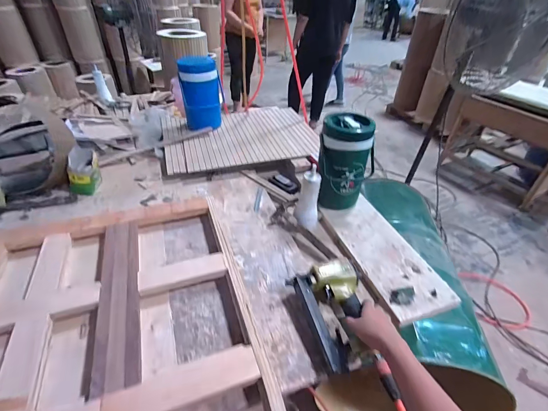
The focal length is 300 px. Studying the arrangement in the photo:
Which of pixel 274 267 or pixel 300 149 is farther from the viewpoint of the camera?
pixel 300 149

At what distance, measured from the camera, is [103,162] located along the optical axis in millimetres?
1031

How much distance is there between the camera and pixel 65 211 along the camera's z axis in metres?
0.826

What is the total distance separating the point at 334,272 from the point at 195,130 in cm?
81.8

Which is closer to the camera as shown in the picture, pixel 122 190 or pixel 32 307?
pixel 32 307

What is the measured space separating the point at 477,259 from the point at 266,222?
1644 mm

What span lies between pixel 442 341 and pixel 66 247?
99.9 cm

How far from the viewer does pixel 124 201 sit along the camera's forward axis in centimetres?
89.7

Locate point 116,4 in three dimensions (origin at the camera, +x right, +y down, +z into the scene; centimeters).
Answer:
(-113.3, -145.4, 217.5)

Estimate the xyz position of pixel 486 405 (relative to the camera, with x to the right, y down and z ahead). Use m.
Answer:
(0.562, 0.528, 0.796)

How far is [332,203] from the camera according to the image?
877 millimetres

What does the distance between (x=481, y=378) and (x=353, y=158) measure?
2.236 ft

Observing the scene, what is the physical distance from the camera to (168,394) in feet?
1.469

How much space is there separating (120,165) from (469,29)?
66.38 inches

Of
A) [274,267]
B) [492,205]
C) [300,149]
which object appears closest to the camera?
[274,267]

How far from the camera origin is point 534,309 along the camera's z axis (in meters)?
1.549

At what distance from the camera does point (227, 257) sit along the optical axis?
2.204 feet

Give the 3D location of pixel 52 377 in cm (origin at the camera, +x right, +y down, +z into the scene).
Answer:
(-36.1, 28.0, 49.1)

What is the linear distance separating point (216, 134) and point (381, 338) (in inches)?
37.19

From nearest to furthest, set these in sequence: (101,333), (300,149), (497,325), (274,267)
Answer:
1. (101,333)
2. (274,267)
3. (300,149)
4. (497,325)

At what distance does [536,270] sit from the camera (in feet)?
5.735

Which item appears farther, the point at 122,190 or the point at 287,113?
the point at 287,113

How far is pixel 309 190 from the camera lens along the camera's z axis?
75.6 cm
